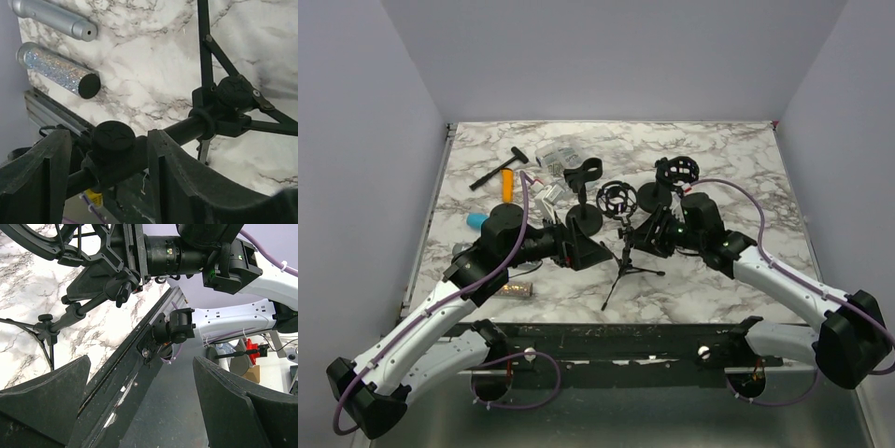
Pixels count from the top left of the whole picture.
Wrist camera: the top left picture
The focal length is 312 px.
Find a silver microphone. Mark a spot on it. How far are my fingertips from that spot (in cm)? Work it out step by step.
Where the fingertips would meet: at (108, 137), depth ≈ 14.9 cm
Silver microphone: at (50, 15), depth ≈ 45.3 cm
Ahead = object depth - fingertip depth = 45.3 - 14.9 = 30.4 cm
Right of the fingertips ≈ -9.8 cm
Down from the fingertips ≈ -13.7 cm
Total distance = √(ahead² + right² + down²) = √(30.4² + (-9.8)² + (-13.7)²) = 34.8 cm
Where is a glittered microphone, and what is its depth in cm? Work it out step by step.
Pixel: (57, 69)
Opposite edges: (53, 80), (64, 59)
Span in the image = √((64 - 53)² + (80 - 59)²) = 24 px
Real span ≈ 3.8 cm
Depth = focal length · real span / span in the image = 312 · 3.8 / 24 = 49.4 cm
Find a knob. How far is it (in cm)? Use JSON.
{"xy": [115, 137], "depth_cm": 17.4}
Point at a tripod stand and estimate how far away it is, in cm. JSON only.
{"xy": [233, 98], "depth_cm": 20.5}
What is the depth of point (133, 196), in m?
0.457
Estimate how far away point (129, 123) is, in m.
0.415
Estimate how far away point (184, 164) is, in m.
0.097
